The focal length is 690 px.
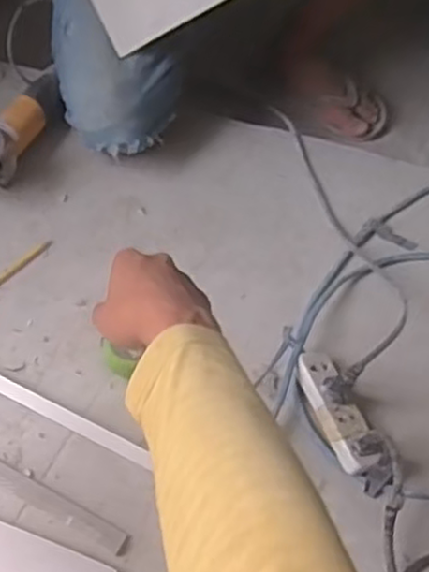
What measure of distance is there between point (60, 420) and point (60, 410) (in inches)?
0.52

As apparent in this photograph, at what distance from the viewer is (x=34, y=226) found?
35.75 inches

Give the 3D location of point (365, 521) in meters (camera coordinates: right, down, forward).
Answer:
(0.151, 0.246, 0.730)

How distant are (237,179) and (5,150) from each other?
321 mm

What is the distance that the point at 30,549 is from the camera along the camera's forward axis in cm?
64.2

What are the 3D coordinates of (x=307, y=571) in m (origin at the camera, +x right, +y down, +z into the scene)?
(0.036, 0.115, 0.277)

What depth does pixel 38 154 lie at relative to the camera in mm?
997

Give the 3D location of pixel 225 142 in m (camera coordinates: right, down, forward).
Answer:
(0.007, -0.202, 1.028)

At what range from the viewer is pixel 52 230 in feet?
2.980

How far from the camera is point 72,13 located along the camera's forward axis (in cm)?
93.3

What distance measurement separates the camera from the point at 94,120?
0.904 m

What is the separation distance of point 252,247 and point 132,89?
10.07 inches

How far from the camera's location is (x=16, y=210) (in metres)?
0.924

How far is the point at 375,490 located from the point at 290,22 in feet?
2.514

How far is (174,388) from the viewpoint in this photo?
397 mm

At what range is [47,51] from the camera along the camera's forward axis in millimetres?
1024
